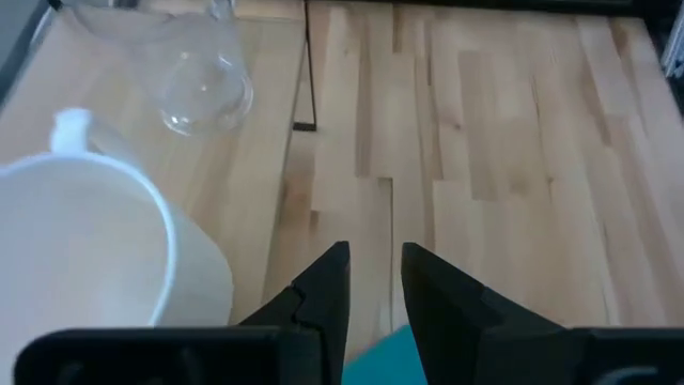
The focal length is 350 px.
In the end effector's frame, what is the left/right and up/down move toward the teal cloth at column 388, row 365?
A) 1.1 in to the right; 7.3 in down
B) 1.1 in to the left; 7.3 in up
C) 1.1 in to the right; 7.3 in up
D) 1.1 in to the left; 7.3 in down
A
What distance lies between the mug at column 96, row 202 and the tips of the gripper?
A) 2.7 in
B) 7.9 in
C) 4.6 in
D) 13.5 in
C
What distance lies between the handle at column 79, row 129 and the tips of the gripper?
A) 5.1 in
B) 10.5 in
A
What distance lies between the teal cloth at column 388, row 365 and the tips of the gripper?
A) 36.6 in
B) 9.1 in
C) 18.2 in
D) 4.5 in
B
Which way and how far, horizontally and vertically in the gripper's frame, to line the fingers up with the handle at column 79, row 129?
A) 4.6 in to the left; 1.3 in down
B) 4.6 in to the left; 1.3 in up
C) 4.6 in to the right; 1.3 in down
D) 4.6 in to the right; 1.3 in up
B
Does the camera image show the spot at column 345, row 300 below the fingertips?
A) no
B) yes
B
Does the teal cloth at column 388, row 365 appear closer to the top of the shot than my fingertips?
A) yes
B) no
B
